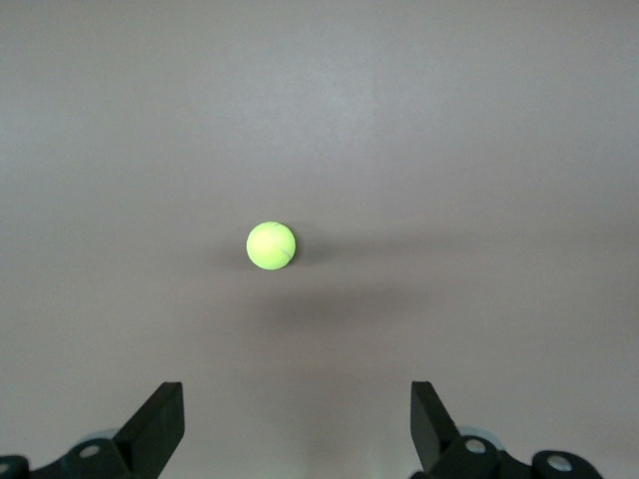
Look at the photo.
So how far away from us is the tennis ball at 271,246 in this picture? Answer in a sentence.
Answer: From the look of it, the tennis ball at 271,246 is 19.8 inches from the camera.
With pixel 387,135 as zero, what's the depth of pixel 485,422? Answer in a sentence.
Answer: The front-to-back separation from pixel 387,135 back to pixel 485,422 is 3.1 inches.
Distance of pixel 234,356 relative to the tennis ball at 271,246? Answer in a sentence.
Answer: The segment joining the tennis ball at 271,246 and pixel 234,356 has a length of 7.9 inches.
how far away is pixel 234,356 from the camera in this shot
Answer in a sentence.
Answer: From the lens, pixel 234,356 is about 23.1 inches away.
